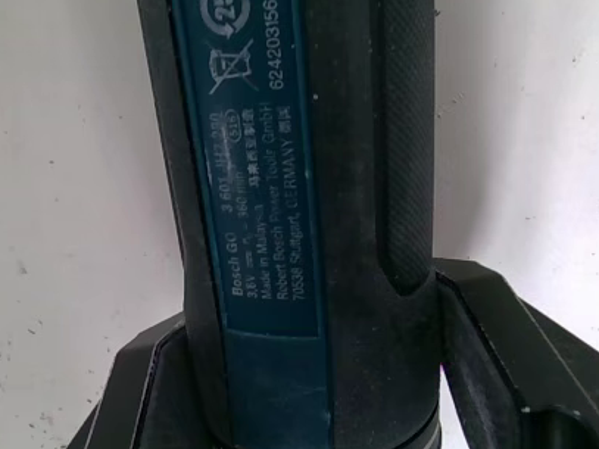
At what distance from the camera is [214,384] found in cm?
7.9

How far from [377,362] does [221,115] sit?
3.7 cm

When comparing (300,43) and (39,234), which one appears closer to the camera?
(300,43)

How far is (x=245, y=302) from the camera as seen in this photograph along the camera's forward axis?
0.071 metres

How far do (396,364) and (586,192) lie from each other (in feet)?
0.166

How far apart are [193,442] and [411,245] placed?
4.2cm

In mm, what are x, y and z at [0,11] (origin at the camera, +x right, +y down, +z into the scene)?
(-47, -34, 89)

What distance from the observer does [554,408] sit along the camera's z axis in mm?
61

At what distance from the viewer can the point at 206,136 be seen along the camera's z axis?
66mm

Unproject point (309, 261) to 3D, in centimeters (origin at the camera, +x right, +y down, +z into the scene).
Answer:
(0.1, 0.4, 6.8)

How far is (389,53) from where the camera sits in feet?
0.215

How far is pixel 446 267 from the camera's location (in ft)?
0.289

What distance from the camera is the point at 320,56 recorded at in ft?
0.205

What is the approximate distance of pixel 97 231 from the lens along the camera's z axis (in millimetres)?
104

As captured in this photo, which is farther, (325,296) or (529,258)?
(529,258)

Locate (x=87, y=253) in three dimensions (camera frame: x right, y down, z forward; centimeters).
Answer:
(-4.0, 0.6, 10.6)

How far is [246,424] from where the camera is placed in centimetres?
7.8

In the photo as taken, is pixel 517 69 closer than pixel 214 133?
No

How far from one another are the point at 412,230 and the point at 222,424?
0.039m

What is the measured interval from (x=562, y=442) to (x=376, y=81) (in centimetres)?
4.4

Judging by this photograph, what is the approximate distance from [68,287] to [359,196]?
0.222 feet
